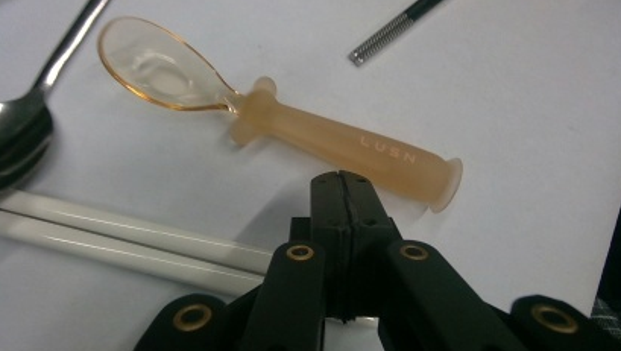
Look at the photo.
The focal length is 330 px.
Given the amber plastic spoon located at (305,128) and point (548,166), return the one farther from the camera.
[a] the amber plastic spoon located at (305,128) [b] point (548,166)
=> b
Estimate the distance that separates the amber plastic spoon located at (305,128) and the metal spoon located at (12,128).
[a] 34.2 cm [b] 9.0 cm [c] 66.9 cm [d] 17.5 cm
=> b
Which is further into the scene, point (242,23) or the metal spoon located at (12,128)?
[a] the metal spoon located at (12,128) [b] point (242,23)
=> b
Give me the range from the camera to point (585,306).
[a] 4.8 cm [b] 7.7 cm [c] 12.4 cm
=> c
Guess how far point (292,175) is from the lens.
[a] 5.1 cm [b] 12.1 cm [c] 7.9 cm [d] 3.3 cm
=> b
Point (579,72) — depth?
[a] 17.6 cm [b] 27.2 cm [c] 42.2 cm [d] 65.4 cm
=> a
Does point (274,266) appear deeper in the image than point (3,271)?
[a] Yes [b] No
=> b
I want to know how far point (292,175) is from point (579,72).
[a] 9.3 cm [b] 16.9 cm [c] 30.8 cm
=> b
